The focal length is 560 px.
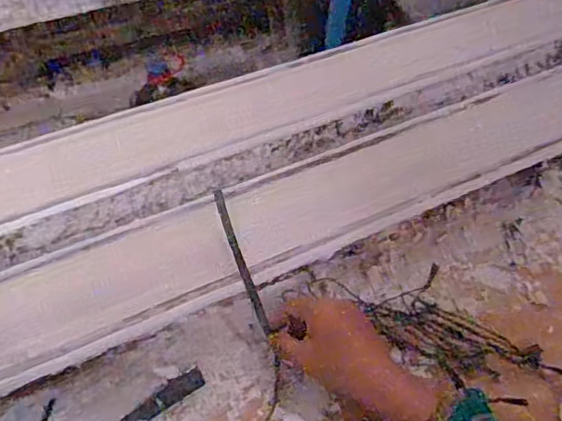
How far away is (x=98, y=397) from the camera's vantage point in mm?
486

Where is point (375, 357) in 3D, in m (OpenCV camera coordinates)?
(0.086, 0.133, 0.508)

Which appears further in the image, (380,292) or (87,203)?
(87,203)

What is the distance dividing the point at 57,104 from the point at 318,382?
2308mm

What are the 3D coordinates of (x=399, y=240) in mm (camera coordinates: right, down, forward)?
(128, 33, 607)

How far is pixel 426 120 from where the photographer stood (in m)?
0.724

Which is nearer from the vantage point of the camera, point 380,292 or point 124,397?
point 124,397

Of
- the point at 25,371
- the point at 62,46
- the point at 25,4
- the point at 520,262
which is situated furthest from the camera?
the point at 62,46

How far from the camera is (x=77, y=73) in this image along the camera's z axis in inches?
97.91

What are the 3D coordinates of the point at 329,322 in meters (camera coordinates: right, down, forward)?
(0.046, 0.107, 0.536)

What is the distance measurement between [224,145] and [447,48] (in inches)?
13.88

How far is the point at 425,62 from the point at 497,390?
471 millimetres

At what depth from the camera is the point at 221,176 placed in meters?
0.681

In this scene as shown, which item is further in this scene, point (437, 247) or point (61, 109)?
point (61, 109)

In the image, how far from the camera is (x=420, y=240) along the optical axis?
1.998 ft

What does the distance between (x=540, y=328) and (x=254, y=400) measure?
275 mm

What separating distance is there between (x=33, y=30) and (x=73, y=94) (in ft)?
1.013

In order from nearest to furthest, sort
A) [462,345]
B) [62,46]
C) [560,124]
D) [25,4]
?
[462,345] → [560,124] → [25,4] → [62,46]

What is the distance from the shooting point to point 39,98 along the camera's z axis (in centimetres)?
242.1

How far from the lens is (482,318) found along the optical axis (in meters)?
0.536

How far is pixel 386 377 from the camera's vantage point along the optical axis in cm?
49.2

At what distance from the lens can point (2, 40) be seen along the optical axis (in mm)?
2275

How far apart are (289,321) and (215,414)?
4.34 inches
